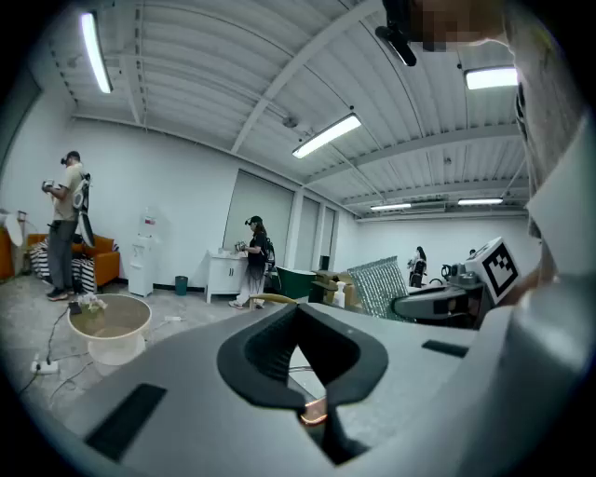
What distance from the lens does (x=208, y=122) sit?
1.730m

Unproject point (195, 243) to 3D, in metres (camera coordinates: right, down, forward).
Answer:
(-1.785, 0.140, 2.166)

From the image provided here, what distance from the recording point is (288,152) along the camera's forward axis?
2550 mm

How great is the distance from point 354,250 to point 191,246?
5100 millimetres

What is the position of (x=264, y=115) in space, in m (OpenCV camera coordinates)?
(-0.479, -1.776, 1.681)

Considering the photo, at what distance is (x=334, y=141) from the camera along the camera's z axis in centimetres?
207.8

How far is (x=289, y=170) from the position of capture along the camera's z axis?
315.2 cm

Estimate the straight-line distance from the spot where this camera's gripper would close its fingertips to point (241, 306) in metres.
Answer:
2.373

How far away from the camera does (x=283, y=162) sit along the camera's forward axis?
2913 mm

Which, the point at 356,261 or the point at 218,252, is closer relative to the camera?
the point at 218,252

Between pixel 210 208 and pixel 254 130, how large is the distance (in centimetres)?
157.4

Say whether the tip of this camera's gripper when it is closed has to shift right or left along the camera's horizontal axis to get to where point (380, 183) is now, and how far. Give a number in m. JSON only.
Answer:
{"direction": "right", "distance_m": 2.098}

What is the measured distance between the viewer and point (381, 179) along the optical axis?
9.608ft

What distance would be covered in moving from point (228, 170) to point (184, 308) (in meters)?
2.543

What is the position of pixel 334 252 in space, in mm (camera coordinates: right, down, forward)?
(1267, 570, 4523)

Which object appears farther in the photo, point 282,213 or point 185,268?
point 282,213

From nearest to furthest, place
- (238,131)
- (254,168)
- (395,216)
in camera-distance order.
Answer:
(238,131)
(254,168)
(395,216)

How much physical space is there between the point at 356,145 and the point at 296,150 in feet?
3.466

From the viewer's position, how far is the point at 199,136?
189.7 cm

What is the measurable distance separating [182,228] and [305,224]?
9.708 ft

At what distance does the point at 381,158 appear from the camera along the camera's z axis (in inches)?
79.78

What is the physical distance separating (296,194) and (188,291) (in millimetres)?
3261

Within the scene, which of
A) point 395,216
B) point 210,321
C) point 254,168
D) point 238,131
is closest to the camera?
point 210,321

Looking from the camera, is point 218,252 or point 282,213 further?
point 282,213

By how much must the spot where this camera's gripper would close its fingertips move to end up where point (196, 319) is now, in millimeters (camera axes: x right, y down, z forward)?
(-1256, 987, 1267)

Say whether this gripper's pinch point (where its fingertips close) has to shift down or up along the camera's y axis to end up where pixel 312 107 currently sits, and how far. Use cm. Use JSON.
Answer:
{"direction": "up", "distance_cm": 176.0}

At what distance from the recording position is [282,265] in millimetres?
3476
